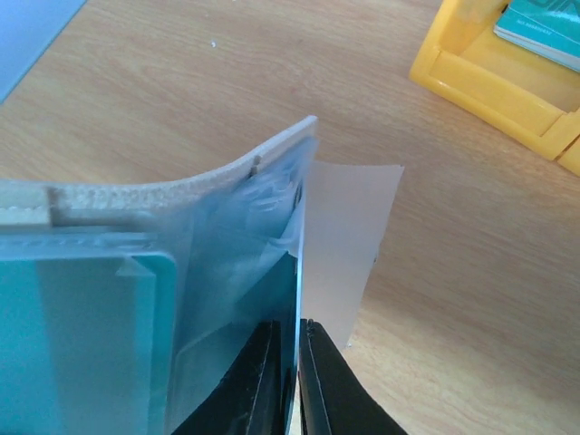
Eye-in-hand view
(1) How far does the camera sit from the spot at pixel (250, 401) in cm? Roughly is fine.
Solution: 6 centimetres
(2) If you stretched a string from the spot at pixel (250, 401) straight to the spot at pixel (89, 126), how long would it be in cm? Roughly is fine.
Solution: 38 centimetres
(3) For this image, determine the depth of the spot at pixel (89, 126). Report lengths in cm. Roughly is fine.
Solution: 36 centimetres
